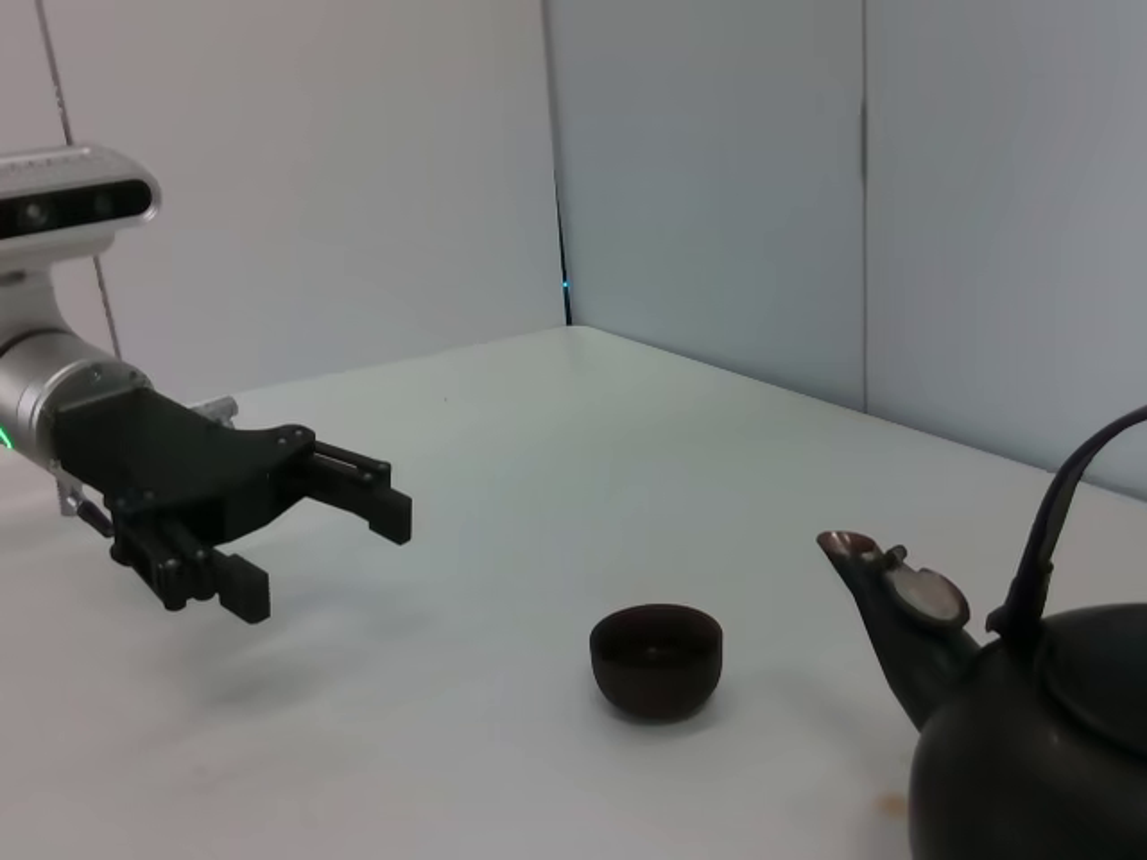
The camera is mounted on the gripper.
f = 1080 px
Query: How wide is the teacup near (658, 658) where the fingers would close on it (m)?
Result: Approx. 0.049 m.
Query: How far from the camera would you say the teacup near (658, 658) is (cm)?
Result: Approx. 43.4 cm.
